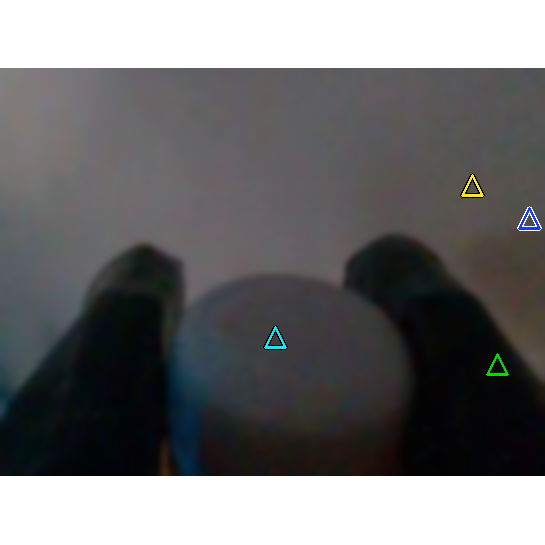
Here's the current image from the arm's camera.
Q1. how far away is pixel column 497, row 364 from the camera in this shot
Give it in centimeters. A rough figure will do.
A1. It's roughly 7 cm from the lens.

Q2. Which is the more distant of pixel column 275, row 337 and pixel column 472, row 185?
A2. Pixel column 472, row 185 is further away.

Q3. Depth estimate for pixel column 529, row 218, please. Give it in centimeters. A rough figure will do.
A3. About 10 cm from the camera.

